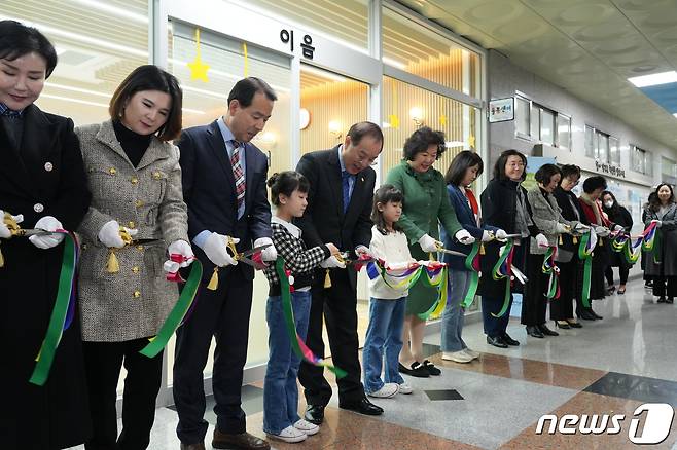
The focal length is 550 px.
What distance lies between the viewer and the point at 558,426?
9.04 feet

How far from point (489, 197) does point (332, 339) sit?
2228mm

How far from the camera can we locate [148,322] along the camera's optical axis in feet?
5.75

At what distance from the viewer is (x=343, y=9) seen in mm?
4750

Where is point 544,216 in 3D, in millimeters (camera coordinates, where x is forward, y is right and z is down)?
(4906, 1851, -78)

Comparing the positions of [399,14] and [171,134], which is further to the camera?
[399,14]

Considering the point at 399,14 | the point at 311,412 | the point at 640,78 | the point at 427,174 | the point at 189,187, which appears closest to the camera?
the point at 189,187

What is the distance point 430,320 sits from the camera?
539 cm

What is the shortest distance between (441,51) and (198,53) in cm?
332

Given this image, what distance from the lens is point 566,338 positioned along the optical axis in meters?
4.97

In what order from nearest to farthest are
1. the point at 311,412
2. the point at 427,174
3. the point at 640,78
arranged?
the point at 311,412 < the point at 427,174 < the point at 640,78

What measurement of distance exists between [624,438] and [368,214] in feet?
5.37

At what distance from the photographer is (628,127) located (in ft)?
36.8

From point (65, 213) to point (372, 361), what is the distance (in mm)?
2061

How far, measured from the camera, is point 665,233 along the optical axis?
734 cm

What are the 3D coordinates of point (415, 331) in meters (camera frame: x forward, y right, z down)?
(3.67, 0.51, 0.71)

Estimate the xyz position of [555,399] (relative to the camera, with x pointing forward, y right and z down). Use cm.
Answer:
(319, 126, 102)

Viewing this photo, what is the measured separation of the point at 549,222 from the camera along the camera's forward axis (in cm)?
484

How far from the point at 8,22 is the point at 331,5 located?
11.5 ft

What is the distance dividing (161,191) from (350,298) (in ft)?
4.31

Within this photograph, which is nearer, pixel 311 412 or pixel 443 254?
pixel 311 412

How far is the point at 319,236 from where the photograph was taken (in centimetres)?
273

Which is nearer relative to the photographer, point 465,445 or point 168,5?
point 465,445
